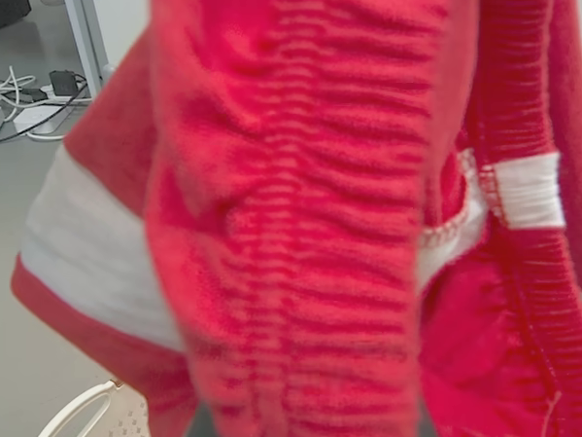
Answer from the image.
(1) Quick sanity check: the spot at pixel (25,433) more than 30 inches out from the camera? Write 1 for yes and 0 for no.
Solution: 0
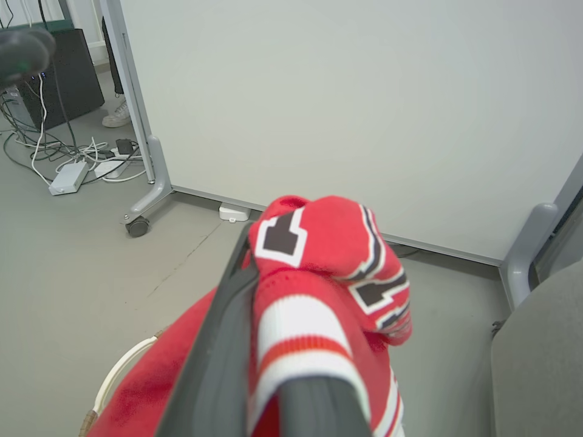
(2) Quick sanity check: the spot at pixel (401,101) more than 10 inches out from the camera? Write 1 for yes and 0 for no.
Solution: 1
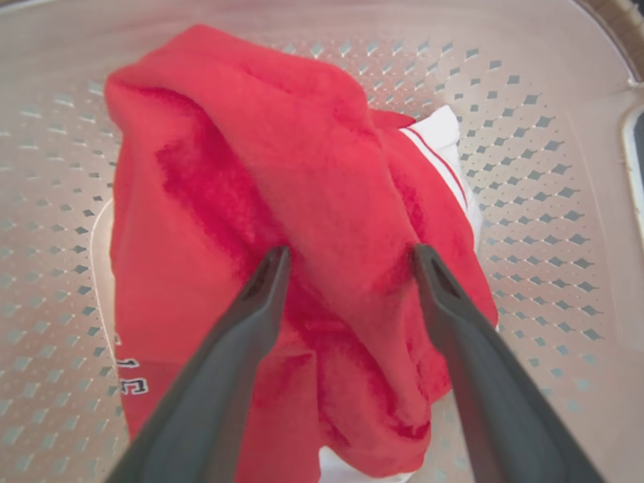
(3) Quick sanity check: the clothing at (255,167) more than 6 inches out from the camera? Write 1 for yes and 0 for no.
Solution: 0
